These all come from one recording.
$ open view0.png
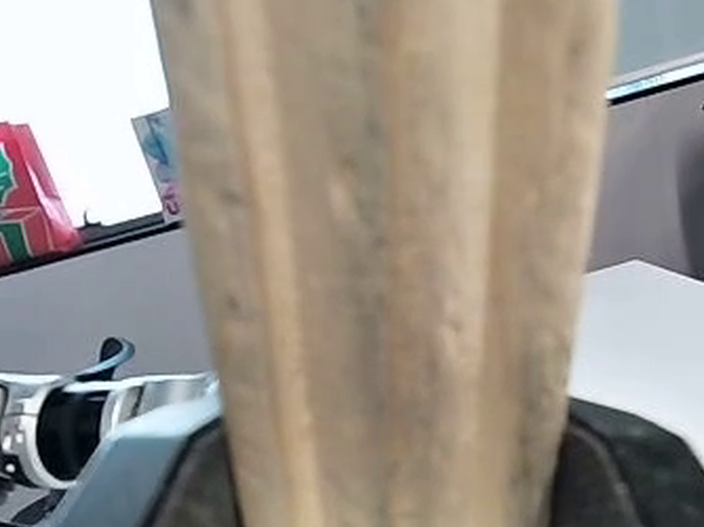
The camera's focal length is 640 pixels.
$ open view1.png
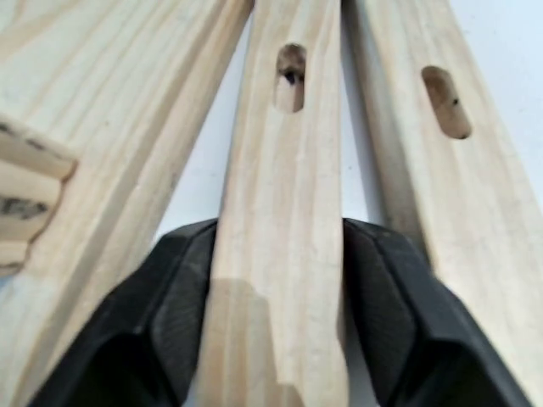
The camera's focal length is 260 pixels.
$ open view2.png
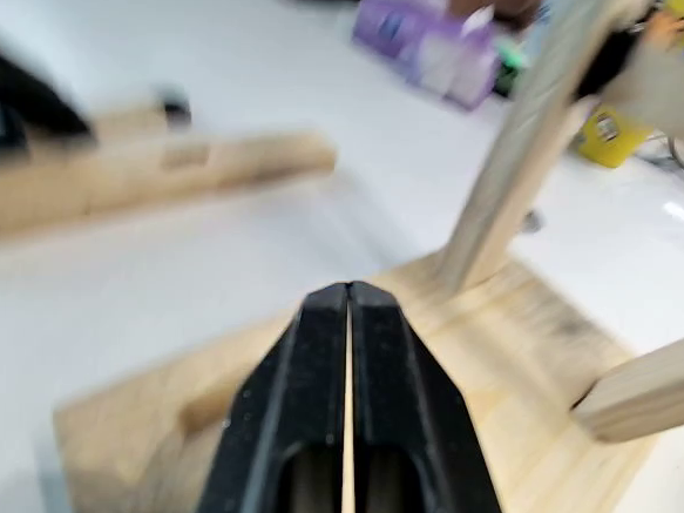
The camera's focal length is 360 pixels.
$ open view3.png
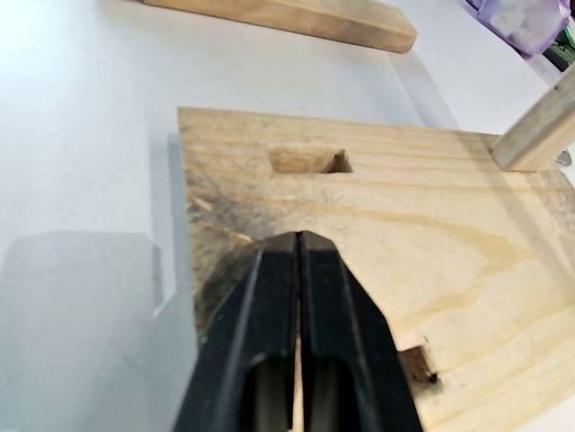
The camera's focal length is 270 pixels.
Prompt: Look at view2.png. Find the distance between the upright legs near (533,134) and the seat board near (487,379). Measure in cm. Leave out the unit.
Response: 10.8

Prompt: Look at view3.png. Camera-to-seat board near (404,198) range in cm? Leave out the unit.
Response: 12.9

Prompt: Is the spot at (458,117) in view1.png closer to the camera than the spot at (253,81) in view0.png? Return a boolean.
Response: false

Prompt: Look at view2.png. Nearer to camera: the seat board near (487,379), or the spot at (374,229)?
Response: seat board near (487,379)

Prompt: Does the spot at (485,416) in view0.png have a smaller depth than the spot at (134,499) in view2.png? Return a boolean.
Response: true

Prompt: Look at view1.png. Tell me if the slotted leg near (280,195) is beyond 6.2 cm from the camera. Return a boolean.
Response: true

